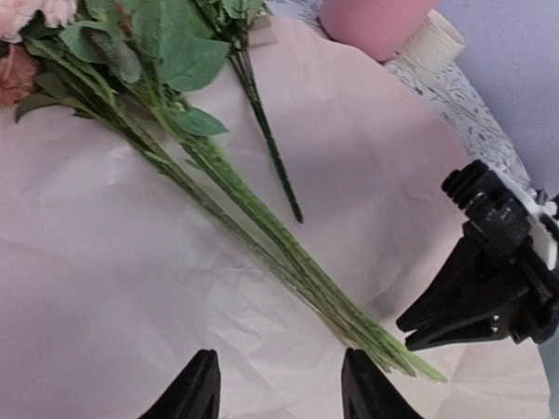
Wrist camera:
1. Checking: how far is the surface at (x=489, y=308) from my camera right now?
Estimated at 15.1 centimetres.
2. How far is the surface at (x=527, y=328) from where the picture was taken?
Depth: 15.0 centimetres.
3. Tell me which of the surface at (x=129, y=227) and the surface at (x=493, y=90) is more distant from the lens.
the surface at (x=493, y=90)
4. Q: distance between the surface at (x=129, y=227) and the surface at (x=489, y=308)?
Around 22.7 centimetres, point to point.
